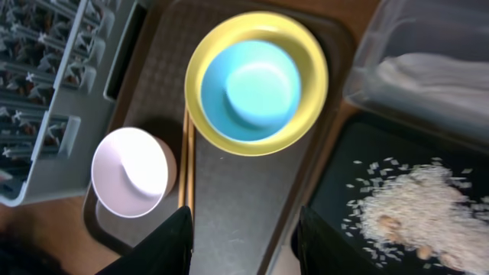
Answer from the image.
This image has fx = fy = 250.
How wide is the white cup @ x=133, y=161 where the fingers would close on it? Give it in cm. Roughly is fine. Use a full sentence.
The white cup @ x=133, y=161 is approximately 11 cm in width.

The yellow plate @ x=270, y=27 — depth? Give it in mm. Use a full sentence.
The yellow plate @ x=270, y=27 appears at a camera distance of 324 mm.

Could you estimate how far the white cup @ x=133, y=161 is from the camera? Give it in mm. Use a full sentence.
The white cup @ x=133, y=161 is at a depth of 370 mm.

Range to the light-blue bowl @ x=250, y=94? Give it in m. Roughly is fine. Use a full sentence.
The light-blue bowl @ x=250, y=94 sits 0.34 m from the camera.

